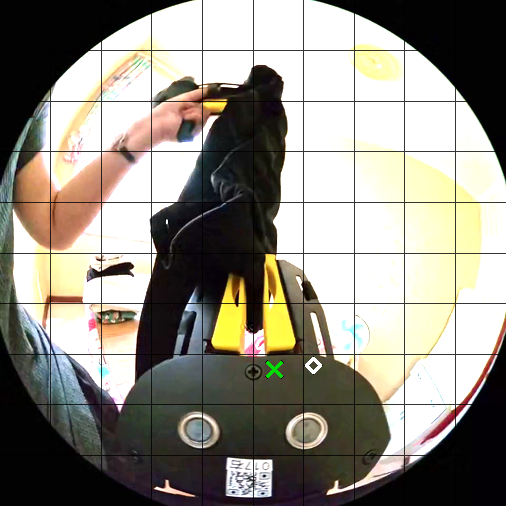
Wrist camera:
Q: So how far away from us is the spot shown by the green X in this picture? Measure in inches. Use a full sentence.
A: Along the camera's viewing axis, the spot shown by the green X is 1.8 in out.
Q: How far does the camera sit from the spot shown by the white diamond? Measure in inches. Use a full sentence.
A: The spot shown by the white diamond is at a depth of 1.8 in.
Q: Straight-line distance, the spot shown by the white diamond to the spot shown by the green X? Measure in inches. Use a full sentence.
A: The real-world distance between the spot shown by the white diamond and the spot shown by the green X is approximately 0.6 in.
